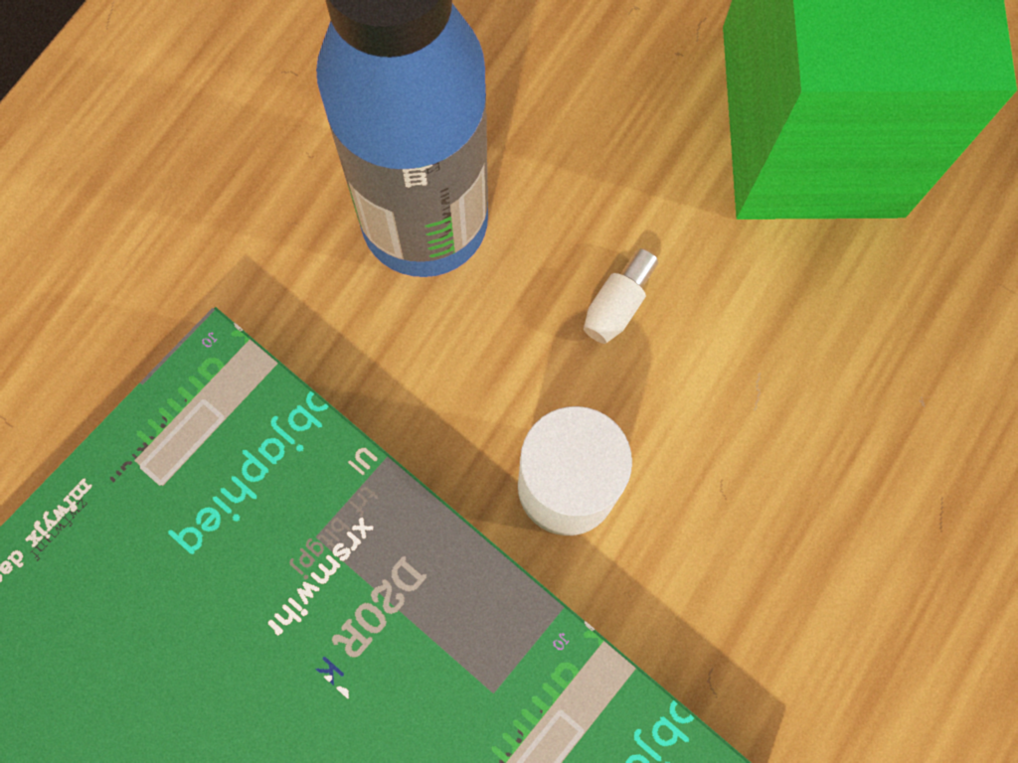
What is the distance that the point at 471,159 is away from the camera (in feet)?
1.065

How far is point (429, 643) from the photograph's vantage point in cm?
33.2

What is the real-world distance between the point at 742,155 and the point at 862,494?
121 mm

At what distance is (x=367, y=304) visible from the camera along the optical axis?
388mm

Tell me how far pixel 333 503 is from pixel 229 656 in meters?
0.054

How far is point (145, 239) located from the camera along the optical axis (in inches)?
15.51

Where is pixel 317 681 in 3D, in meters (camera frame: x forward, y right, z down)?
(0.329, -0.056, 0.087)

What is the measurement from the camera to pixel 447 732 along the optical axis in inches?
12.83

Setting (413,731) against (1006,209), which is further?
(1006,209)

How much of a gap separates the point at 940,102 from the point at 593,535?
0.550 feet

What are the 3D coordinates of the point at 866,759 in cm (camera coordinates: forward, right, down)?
(35.1, 11.1, 11.8)

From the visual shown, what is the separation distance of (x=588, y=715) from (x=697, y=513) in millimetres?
79

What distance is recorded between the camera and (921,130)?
0.335m

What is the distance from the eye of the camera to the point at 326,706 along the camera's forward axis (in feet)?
1.075

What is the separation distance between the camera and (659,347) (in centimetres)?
38.5

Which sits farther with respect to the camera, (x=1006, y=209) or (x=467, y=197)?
(x=1006, y=209)

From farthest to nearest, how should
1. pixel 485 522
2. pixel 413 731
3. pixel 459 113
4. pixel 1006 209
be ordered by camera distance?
pixel 1006 209 → pixel 485 522 → pixel 413 731 → pixel 459 113
